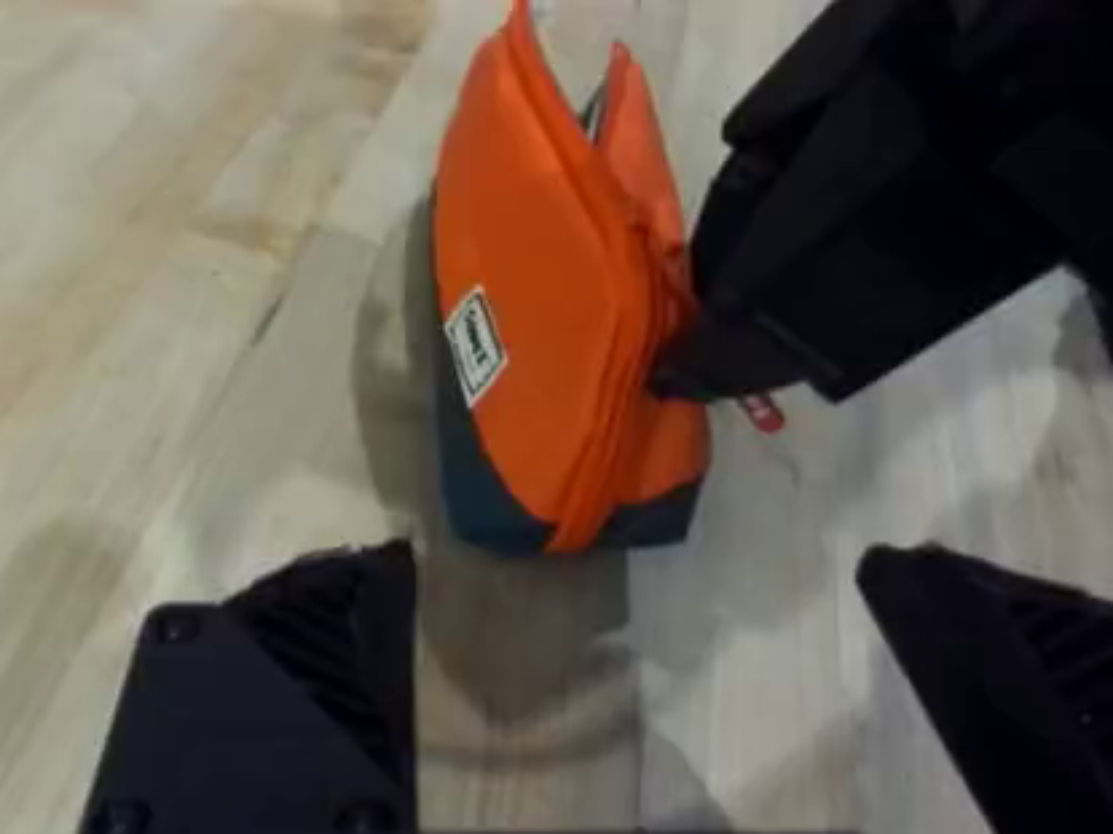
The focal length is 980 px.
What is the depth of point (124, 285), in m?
0.353
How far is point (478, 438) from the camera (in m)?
0.294
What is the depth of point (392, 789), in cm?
10.8
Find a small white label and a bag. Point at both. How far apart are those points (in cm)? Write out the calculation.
Small white label: at (470, 331), depth ≈ 30.1 cm
Bag: at (572, 457), depth ≈ 26.1 cm
Difference in the image plane ≈ 4.7 cm
Depth difference = 30.1 - 26.1 = 4.0 cm
Straight-line distance = sqrt(difference in the image plane^2 + depth difference^2) = sqrt(4.7^2 + 4.0^2) = 6.2 cm
